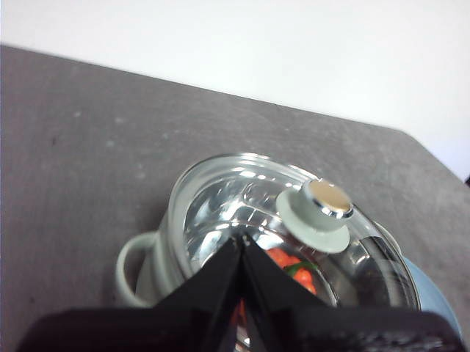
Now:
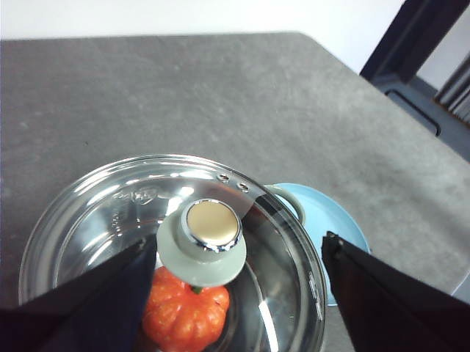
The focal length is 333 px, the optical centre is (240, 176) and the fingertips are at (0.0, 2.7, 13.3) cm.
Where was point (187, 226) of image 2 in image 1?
[309, 191]
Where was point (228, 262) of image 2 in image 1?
[332, 237]
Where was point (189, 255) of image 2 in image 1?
[304, 220]
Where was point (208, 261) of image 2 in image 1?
[317, 229]
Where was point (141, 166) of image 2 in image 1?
[258, 166]
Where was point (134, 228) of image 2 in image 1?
[242, 225]
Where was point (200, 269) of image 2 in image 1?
[310, 233]
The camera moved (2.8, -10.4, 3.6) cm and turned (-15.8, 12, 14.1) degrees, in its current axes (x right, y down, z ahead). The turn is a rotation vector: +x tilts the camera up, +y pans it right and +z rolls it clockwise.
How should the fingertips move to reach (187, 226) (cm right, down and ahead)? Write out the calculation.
Match in image 1: (309, 191)
Lens distortion: small
Without the rotation = (309, 191) rotated by (15.8, -12, -14.1) degrees = (230, 90)
Parallax in y = 90 − 226 = -136 px
Pixels from centre = 90 − 176 = -86 px
Depth = (focal length × move down − pixels from centre × move ahead) / parallax = (333 × (-10.4) − (-86) × 3.6) / (-136) = (-3463.2 − (-309.6)) / (-136) = -3153.6 / (-136) = 23.2 cm
Right of the camera = (x − centre x) × depth / focal length = (187 − 240) × 23.2 / 333 = -3.7 cm
Down from the camera = (y − centre y) × depth / focal length = (226 − 176) × 23.2 / 333 = 3.5 cm
Offset = (right, down, depth) − fingertips = (-3.7, 3.5, 23.2) − (0.0, 2.7, 13.3) = (-3.7, 0.8, 9.9) cm
Between the fingers? no
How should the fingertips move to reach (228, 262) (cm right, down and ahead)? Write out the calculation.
Match in image 1: (332, 237)
Lens distortion: small
Without the rotation = (332, 237) rotated by (15.8, -12, -14.1) degrees = (260, 130)
Parallax in y = 130 − 262 = -132 px
Pixels from centre = 130 − 176 = -46 px
Depth = (focal length × move down − pixels from centre × move ahead) / parallax = (333 × (-10.4) − (-46) × 3.6) / (-132) = (-3463.2 − (-165.6)) / (-132) = -3297.6 / (-132) = 25.0 cm
Right of the camera = (x − centre x) × depth / focal length = (228 − 240) × 25.0 / 333 = -0.9 cm
Down from the camera = (y − centre y) × depth / focal length = (262 − 176) × 25.0 / 333 = 6.5 cm
Offset = (right, down, depth) − fingertips = (-0.9, 6.5, 25.0) − (0.0, 2.7, 13.3) = (-0.9, 3.8, 11.7) cm
Between the fingers? no
